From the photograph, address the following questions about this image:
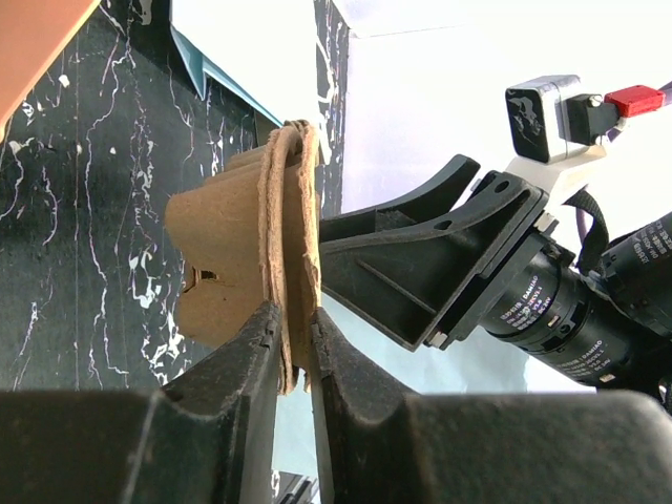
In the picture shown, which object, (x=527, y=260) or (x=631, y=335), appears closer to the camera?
(x=527, y=260)

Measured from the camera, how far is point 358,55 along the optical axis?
84.6cm

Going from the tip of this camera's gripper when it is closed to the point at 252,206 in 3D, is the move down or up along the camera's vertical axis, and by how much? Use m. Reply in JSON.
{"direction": "up", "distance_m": 0.035}

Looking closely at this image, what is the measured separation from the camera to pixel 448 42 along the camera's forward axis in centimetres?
80.8

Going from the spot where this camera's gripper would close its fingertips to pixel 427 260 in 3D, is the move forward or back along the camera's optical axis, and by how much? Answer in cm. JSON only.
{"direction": "forward", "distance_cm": 8.7}

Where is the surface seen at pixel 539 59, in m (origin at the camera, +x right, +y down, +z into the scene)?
(0.333, -0.318, 0.775)

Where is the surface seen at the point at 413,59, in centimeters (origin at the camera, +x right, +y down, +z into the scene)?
(13.6, -34.4, 82.4)

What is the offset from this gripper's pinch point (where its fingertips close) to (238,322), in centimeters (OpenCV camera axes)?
(-2.3, 0.8, 2.5)

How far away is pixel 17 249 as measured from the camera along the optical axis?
211mm

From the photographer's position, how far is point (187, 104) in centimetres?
34.4

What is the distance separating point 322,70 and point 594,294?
0.512 metres

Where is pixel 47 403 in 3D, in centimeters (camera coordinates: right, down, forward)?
(-2.1, 1.1, 3.1)

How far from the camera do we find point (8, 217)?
0.205m

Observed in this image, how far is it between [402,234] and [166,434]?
0.655 feet

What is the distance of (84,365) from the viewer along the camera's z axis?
256 mm

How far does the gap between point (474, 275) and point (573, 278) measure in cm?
7.5

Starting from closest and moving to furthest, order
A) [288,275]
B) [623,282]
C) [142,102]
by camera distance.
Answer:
1. [288,275]
2. [623,282]
3. [142,102]

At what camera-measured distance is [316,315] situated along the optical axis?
0.420ft

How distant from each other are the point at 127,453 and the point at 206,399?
42 mm

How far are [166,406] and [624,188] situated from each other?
0.864m

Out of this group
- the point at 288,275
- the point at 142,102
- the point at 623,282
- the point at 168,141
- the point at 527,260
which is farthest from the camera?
the point at 168,141

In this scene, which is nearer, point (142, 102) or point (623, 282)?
point (623, 282)

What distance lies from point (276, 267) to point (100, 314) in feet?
0.589

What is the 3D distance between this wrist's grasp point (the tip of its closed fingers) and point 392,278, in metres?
0.098

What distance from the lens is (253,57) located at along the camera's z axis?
0.360 metres

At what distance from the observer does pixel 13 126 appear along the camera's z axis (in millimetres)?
205

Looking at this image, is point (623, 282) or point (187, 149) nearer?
point (623, 282)
